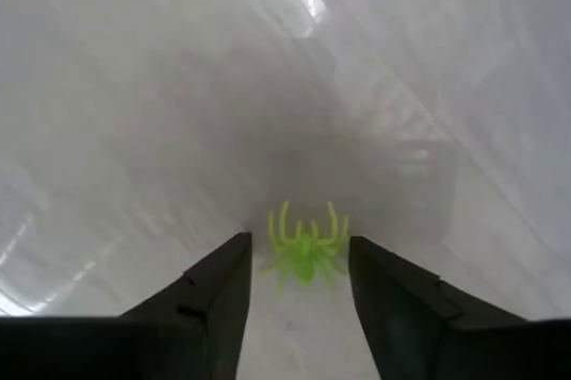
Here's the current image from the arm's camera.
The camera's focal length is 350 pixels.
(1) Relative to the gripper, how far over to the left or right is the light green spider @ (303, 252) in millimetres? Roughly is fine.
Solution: left 1
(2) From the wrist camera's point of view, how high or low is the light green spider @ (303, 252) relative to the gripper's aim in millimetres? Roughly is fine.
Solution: down 1
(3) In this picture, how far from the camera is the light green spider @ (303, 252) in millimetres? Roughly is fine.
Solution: 108
